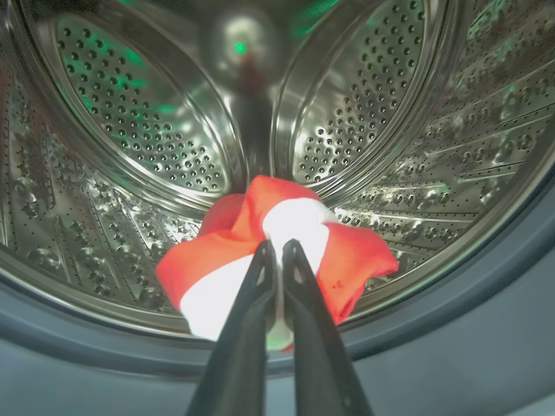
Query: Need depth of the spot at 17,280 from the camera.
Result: Maybe 19.2 centimetres.
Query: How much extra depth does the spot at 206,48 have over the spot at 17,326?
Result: Looks like 15.8 centimetres.
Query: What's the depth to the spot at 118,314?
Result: The camera is 20.2 centimetres from the spot at 118,314.
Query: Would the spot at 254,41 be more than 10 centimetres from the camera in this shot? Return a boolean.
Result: true
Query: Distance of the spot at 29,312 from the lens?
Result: About 18.2 centimetres from the camera.
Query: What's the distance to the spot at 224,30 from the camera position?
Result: Roughly 31.6 centimetres from the viewpoint.
